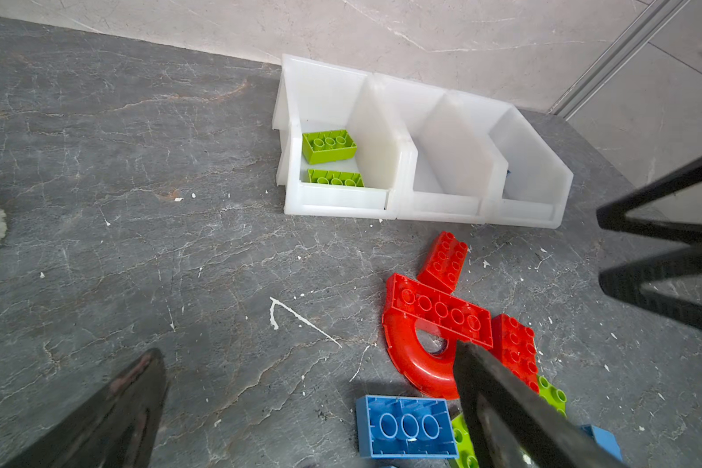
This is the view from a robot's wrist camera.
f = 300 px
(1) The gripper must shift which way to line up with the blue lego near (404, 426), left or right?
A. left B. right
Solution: B
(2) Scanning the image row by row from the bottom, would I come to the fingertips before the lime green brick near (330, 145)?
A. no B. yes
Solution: B
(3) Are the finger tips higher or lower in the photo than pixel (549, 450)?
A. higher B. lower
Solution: A
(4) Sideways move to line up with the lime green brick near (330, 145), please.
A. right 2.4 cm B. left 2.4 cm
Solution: A
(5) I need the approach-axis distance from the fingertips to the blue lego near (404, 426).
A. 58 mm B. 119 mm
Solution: A
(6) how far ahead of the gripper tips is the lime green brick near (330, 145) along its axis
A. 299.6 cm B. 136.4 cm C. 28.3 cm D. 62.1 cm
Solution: C
